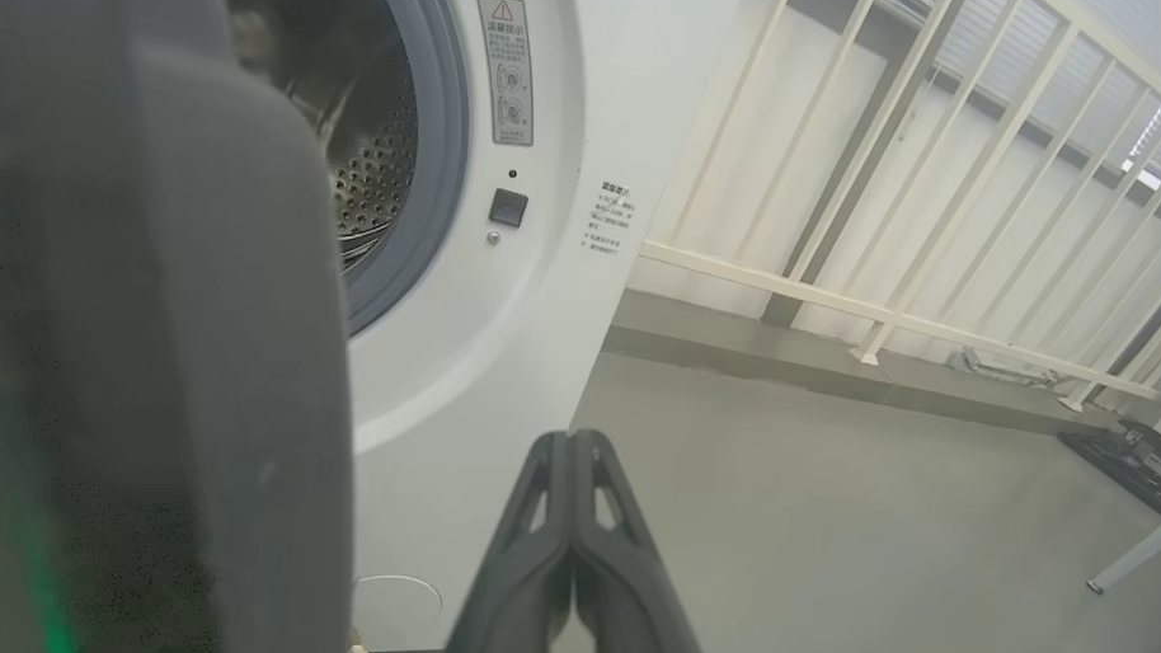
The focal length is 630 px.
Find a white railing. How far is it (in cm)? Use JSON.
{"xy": [1077, 308], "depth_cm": 161.9}
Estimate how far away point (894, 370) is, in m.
1.594
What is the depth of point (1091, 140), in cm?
138.4
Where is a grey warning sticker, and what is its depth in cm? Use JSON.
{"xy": [502, 9], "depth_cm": 33.7}
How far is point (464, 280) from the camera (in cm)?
41.4
